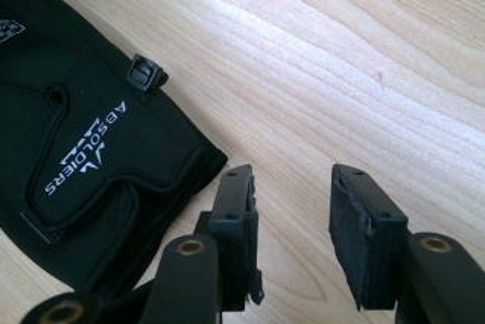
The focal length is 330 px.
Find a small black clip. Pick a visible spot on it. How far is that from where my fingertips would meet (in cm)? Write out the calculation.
Where the fingertips would meet: pixel (290, 188), depth ~ 11.2 cm
Small black clip: pixel (146, 75), depth ~ 15.3 cm
Forward = object depth - fingertip depth = 15.3 - 11.2 = 4.1 cm
Right of the fingertips ~ -6.3 cm
Down from the fingertips ~ -5.0 cm
Distance = sqrt(forward**2 + right**2 + down**2) = sqrt(4.1**2 + (-6.3)**2 + (-5.0)**2) = 9.0 cm
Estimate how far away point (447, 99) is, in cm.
15.8
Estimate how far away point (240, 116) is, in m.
0.17
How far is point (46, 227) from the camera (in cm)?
14.4
